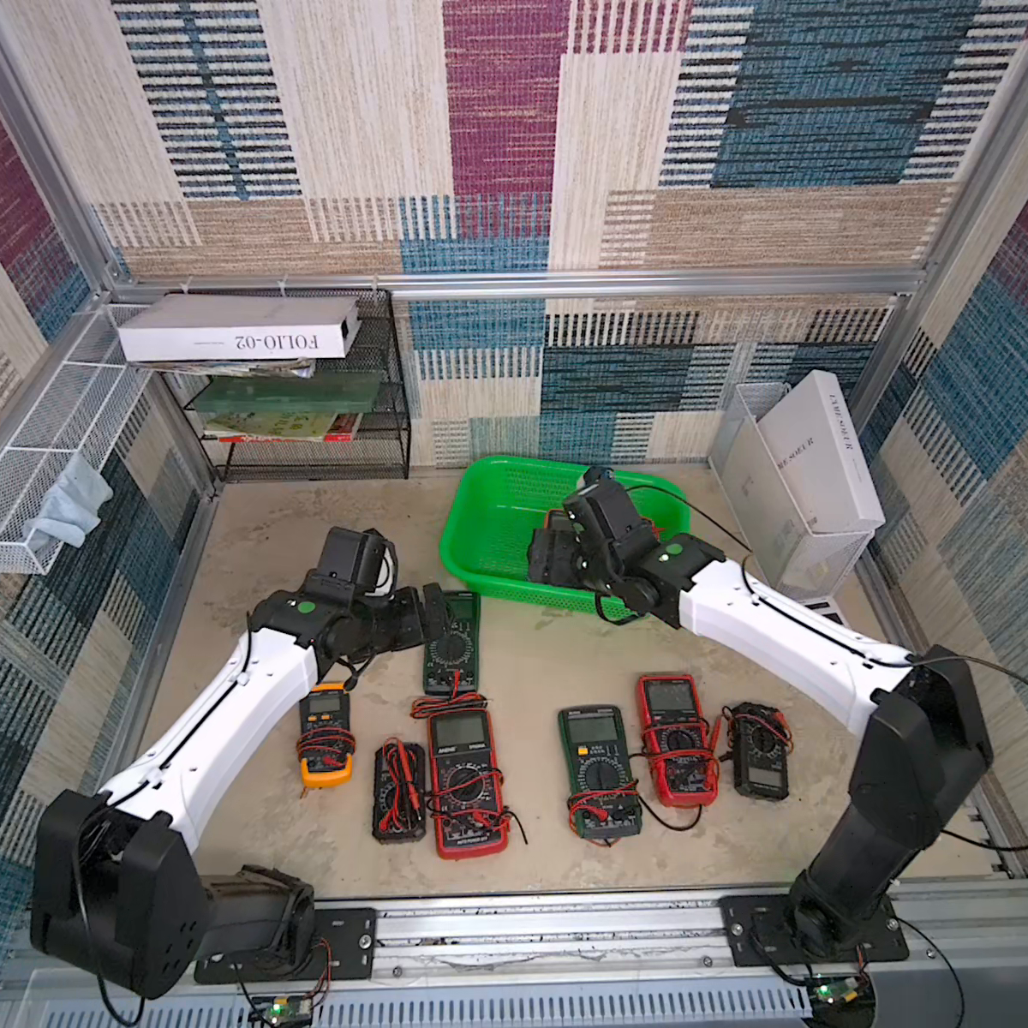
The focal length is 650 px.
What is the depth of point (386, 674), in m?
0.970
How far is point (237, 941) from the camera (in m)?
0.571
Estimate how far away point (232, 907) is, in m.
0.546
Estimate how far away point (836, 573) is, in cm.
99.4
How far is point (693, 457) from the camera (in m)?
1.261
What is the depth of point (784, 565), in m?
0.990
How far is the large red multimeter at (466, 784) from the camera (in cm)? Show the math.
Actual size ≈ 9.5 cm
Edge pixels: (429, 788), (503, 780)
Size in the image = √((503 − 429)² + (788 − 780)²) = 74 px
Distance = focal length × actual size / size in the image = 650 × 9.5 / 74 = 83.4 cm
